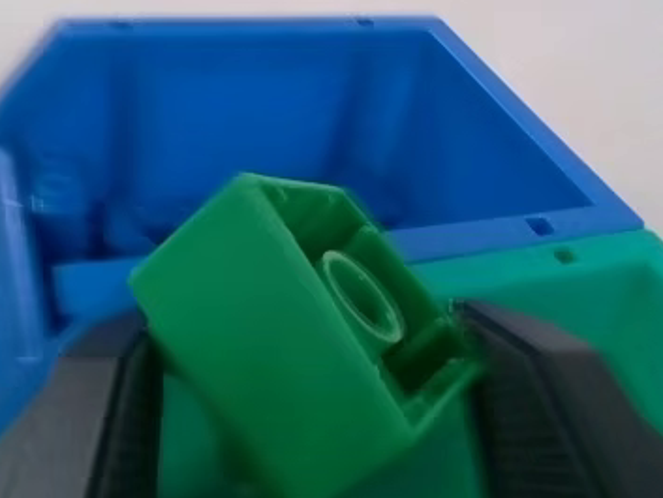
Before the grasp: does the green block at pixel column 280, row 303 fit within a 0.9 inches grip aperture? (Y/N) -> N
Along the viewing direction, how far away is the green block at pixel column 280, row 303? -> It's about 3.2 inches away.
